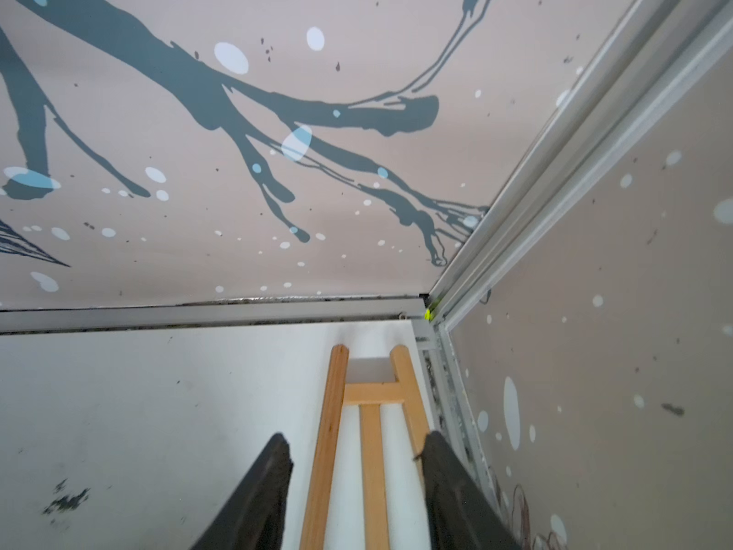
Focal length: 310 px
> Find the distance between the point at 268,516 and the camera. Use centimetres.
7.3 centimetres.
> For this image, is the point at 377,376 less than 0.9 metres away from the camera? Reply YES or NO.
YES.
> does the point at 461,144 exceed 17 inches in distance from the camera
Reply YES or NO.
NO.
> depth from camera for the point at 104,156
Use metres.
0.218 metres.
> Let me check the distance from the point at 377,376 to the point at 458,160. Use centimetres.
22.9 centimetres.
